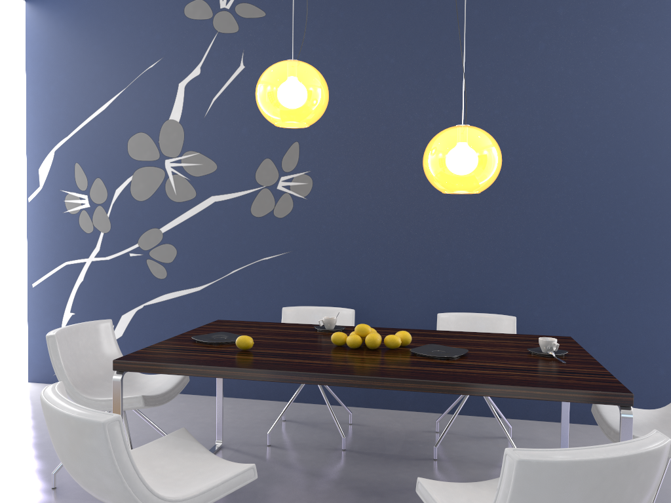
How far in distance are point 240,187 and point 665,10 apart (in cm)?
321

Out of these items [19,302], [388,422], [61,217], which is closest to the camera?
[388,422]

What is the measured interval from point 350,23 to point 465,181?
226 cm

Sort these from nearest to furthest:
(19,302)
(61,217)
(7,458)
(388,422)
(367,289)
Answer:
(7,458), (388,422), (367,289), (61,217), (19,302)

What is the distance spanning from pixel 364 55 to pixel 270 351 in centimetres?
255

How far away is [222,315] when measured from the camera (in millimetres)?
4586

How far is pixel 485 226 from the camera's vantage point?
4.16m

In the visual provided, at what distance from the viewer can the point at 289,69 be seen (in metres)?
2.69

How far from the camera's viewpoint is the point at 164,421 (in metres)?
4.02

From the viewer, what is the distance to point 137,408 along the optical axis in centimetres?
287

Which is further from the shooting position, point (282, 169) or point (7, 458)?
point (282, 169)

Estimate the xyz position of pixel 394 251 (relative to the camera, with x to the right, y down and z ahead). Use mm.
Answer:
(434, -2, 4298)

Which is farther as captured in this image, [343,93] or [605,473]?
[343,93]

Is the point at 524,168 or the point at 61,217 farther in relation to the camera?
the point at 61,217

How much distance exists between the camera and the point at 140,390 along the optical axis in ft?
10.4

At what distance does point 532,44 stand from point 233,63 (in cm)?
220

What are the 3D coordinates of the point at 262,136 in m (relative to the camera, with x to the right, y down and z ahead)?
(-0.56, -0.88, 4.46)

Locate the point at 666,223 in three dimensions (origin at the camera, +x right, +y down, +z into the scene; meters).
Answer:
(2.23, -0.19, 3.93)

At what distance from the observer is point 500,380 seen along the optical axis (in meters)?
2.21

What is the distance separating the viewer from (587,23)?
3975mm

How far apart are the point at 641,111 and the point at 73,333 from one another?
383 centimetres

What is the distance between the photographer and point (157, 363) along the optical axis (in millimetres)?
2424

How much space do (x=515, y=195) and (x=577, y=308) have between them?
90 centimetres
